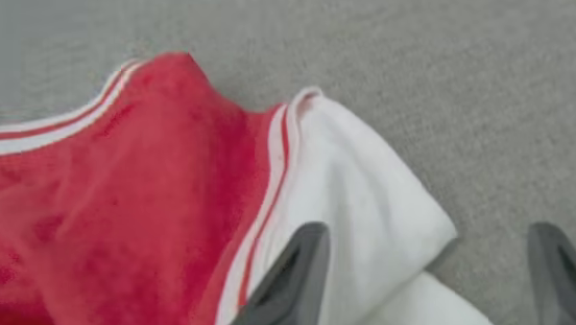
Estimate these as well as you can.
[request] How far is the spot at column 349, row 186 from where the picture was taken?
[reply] Around 14.5 cm.
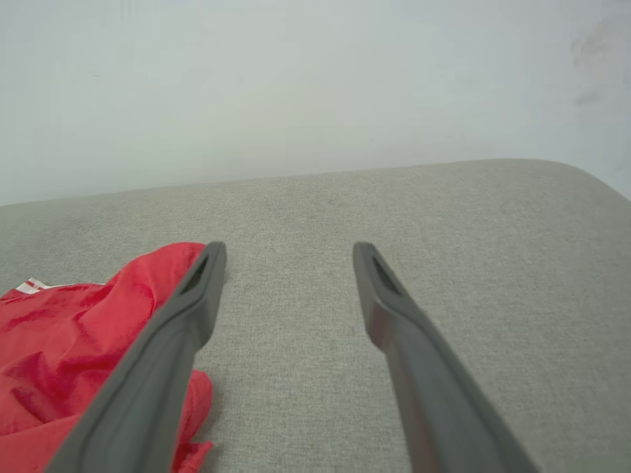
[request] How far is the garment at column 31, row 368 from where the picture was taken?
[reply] Around 19.1 cm.
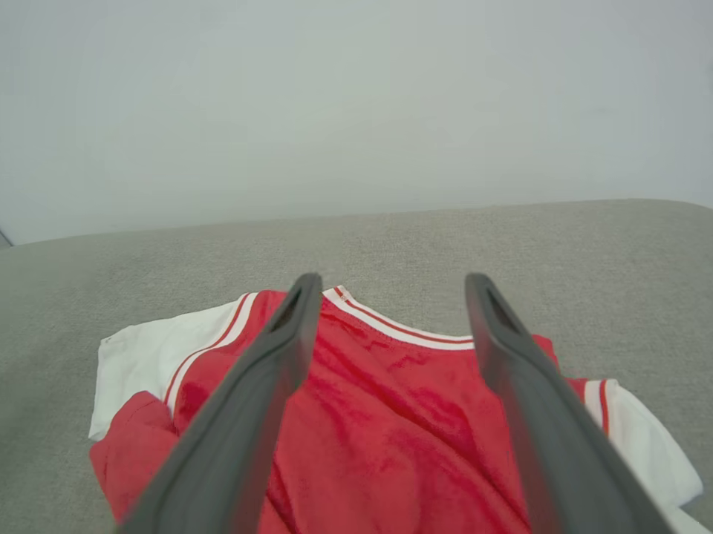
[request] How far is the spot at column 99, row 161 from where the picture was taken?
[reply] Around 67.6 cm.
